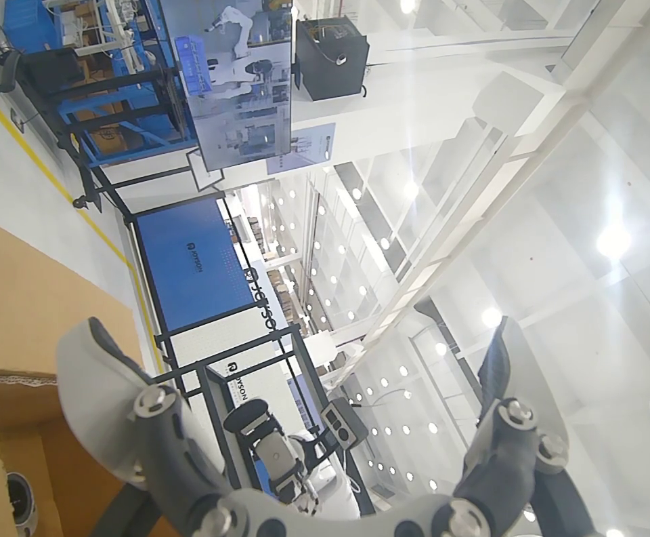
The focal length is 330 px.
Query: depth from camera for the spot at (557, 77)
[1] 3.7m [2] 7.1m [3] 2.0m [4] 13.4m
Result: 1
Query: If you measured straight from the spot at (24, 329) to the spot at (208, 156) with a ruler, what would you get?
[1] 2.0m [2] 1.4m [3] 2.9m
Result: 3
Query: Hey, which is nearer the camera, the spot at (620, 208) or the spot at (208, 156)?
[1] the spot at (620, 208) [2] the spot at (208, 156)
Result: 2
